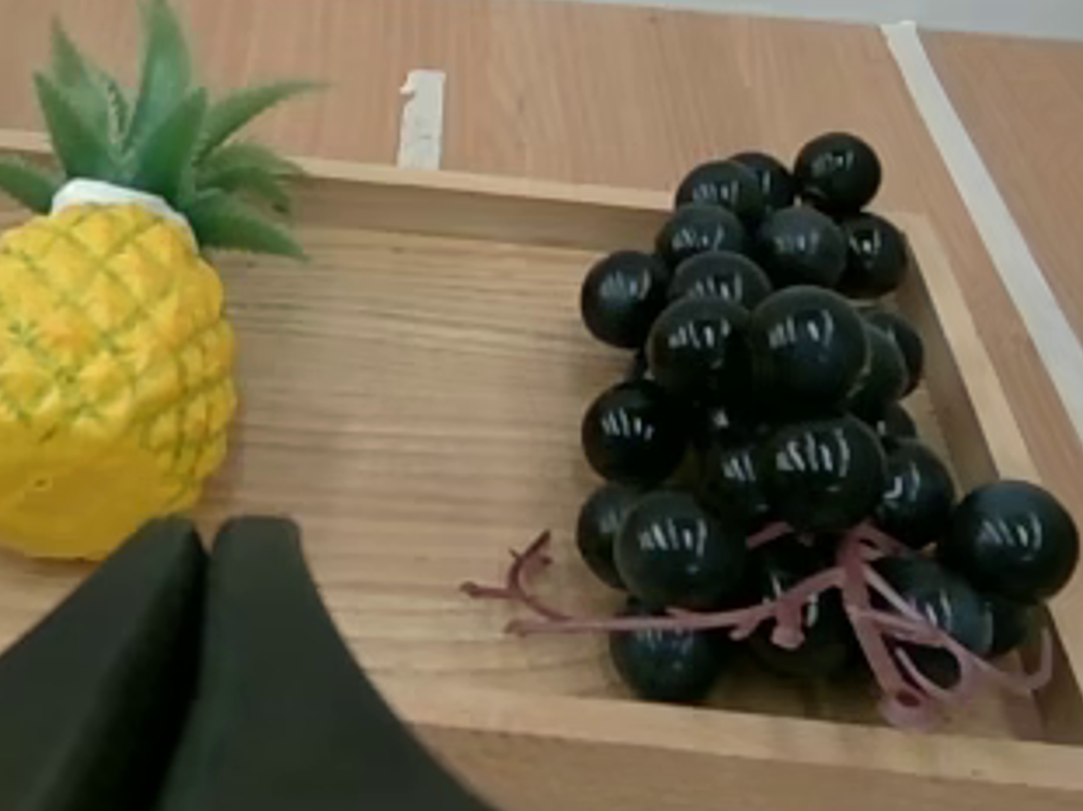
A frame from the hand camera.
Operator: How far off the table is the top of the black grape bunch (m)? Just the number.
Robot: 0.073
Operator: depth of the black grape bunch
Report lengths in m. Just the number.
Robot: 0.228
